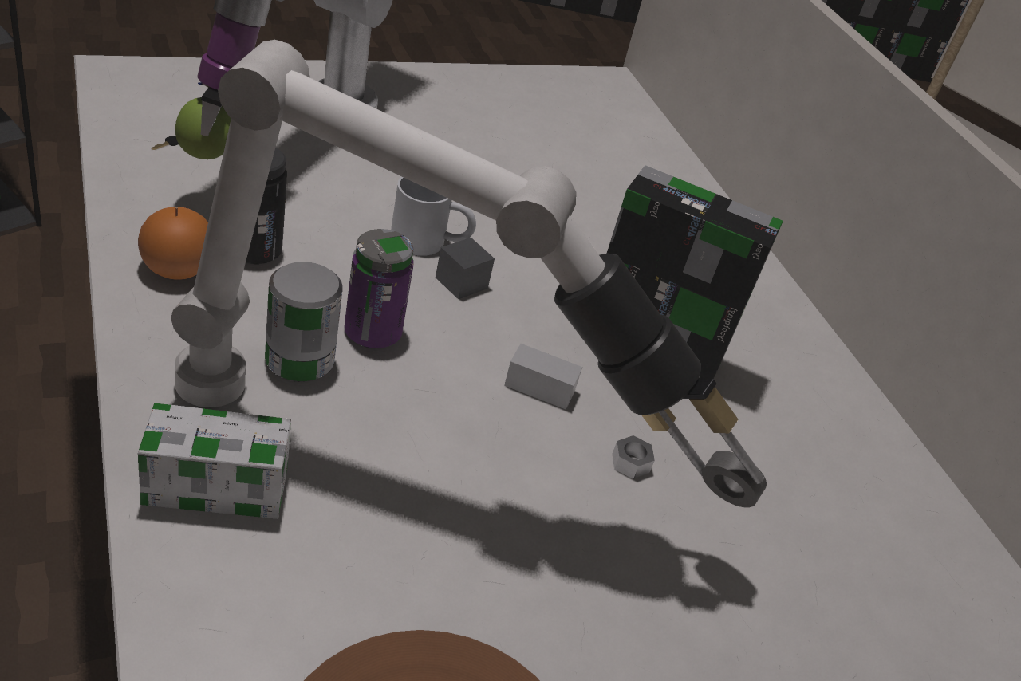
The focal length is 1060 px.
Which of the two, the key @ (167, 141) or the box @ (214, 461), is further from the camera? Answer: the key
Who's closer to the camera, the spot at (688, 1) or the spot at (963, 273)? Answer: the spot at (963, 273)
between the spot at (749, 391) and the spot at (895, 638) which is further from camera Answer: the spot at (749, 391)
